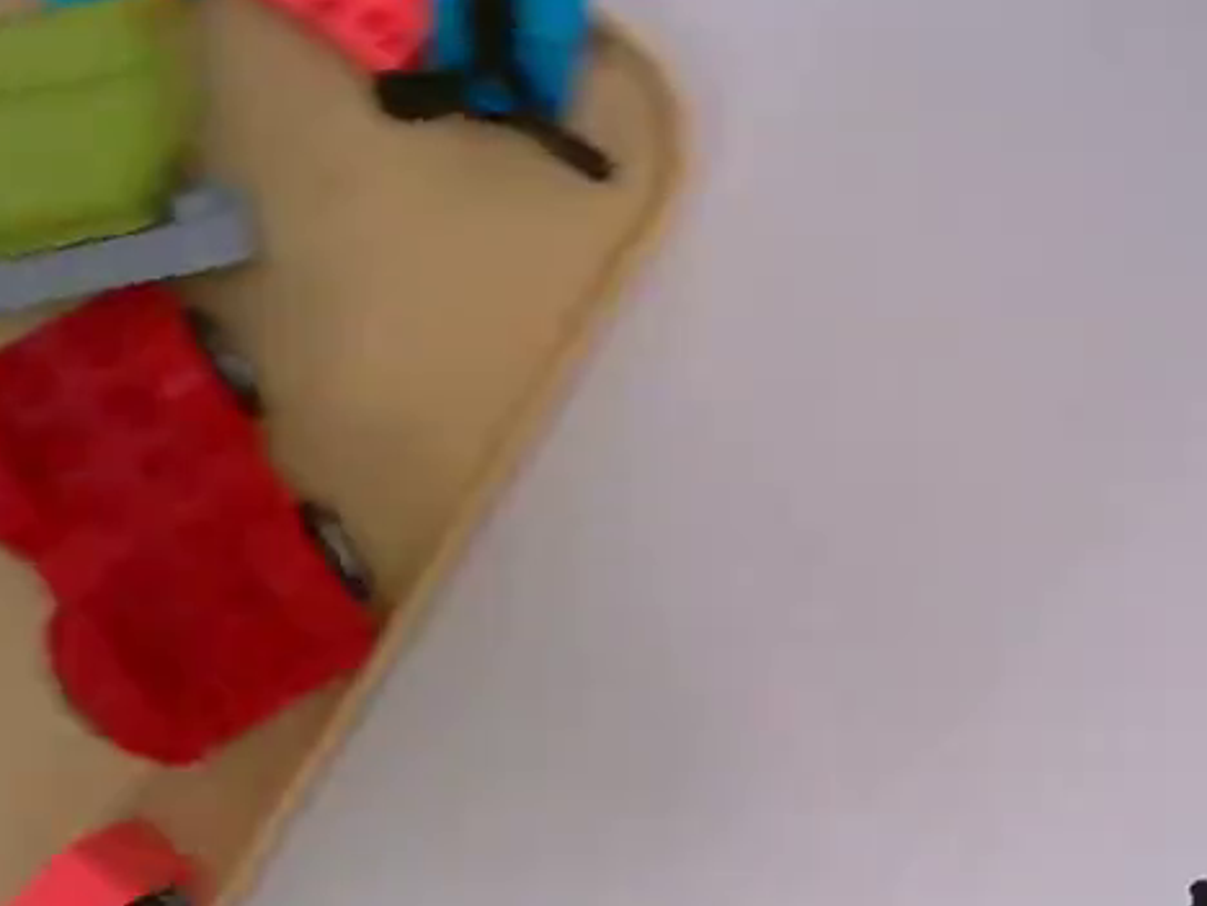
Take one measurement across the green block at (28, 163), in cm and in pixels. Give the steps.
Real size ~ 3.9 cm
Edge pixels: (2, 22), (44, 245)
Apparent size = sqrt((44 - 2)**2 + (245 - 22)**2) = 227 px
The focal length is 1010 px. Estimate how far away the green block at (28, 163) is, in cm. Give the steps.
Depth = focal length * real size / apparent size = 1010 * 3.9 / 227 = 17.4 cm
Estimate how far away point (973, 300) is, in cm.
25.8
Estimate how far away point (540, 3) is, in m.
0.21
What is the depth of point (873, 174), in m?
0.26
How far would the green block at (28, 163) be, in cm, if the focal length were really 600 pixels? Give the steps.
Depth = focal length * real size / apparent size = 600 * 3.9 / 227 = 10.3 cm
